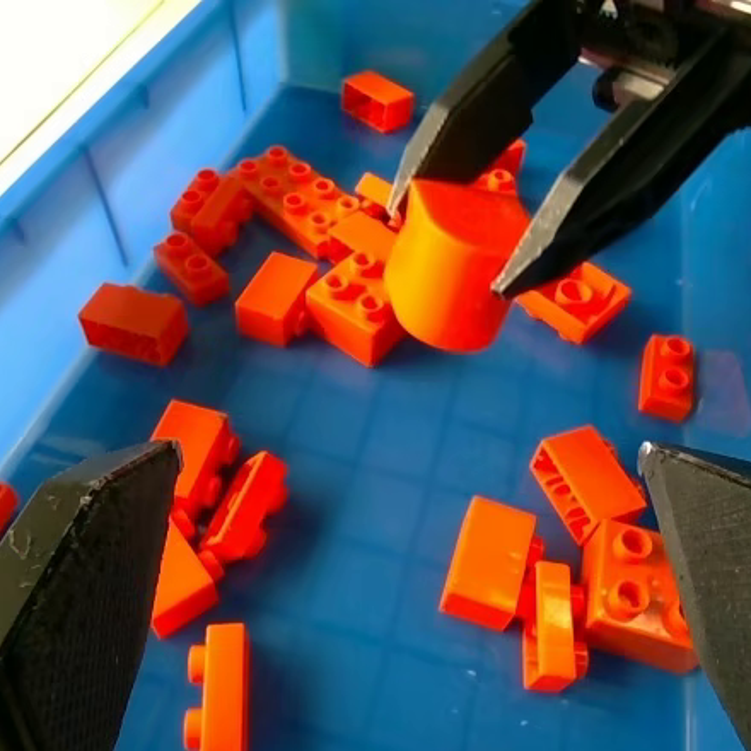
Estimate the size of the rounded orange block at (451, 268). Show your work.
Physical size: about 4.4 cm
Edges: (433, 345), (470, 189)
Apparent size = sqrt((470 - 433)^2 + (345 - 189)^2) = 160 px
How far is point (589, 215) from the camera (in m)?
0.153
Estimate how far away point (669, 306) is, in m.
0.258
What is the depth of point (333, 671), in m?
0.174
